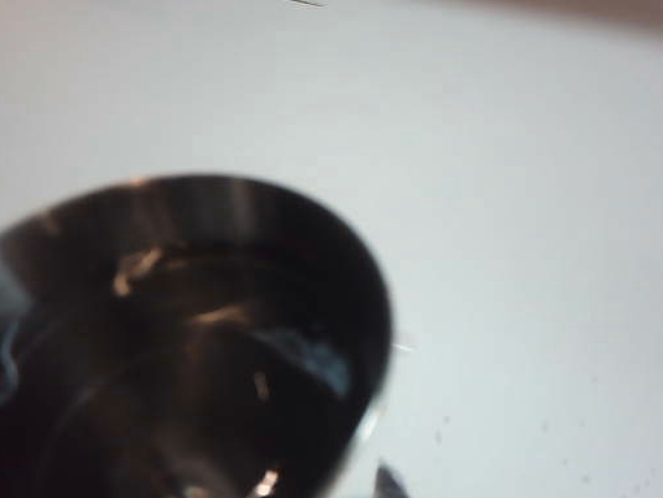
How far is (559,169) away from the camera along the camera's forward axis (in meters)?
0.259

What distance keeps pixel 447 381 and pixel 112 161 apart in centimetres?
18.9

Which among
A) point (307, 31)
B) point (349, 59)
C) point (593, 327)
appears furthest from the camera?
point (307, 31)

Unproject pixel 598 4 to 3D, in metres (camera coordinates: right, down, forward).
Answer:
(0.169, -0.155, 0.377)

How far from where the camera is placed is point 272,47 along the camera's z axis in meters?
0.360

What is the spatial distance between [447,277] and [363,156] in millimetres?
83

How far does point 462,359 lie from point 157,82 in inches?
9.48

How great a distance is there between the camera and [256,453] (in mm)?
240

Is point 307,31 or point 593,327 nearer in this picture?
point 593,327

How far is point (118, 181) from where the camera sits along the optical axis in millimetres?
270

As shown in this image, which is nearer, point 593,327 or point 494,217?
point 593,327

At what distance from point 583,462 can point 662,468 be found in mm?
21

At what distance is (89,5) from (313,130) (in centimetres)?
24.1

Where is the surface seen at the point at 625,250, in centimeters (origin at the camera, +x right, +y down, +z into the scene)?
(10.9, 0.0, 22.2)

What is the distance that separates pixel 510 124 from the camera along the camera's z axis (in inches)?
11.27

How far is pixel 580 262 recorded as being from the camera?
21.9cm

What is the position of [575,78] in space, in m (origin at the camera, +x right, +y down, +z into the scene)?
(0.128, -0.090, 0.314)

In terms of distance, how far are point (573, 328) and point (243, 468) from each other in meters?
0.135

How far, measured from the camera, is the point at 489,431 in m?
0.172

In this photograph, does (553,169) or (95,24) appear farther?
(95,24)

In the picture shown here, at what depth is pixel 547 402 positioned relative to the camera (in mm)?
178

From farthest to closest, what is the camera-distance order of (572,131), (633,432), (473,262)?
(572,131) → (473,262) → (633,432)

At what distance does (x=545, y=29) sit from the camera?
35.7 cm
